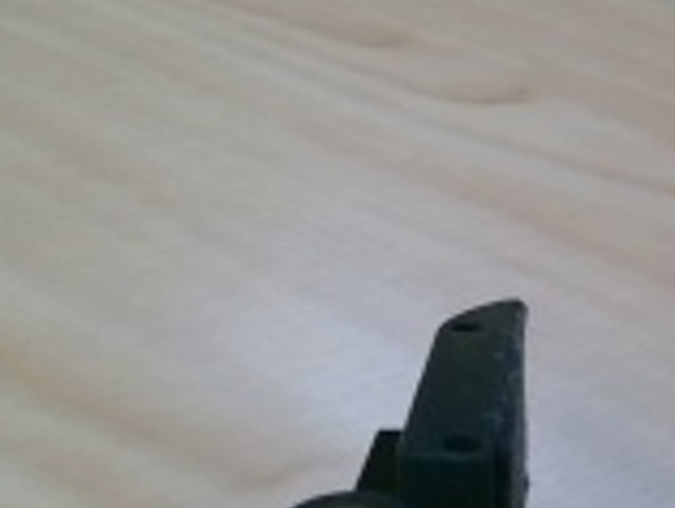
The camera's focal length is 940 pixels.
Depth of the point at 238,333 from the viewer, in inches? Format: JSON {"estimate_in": 7.2}
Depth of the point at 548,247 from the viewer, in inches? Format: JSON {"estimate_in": 7.3}
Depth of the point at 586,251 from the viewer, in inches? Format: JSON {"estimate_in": 7.3}
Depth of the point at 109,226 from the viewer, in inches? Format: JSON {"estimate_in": 7.9}
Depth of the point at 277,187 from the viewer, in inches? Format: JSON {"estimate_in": 8.0}
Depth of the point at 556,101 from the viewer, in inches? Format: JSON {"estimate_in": 8.3}
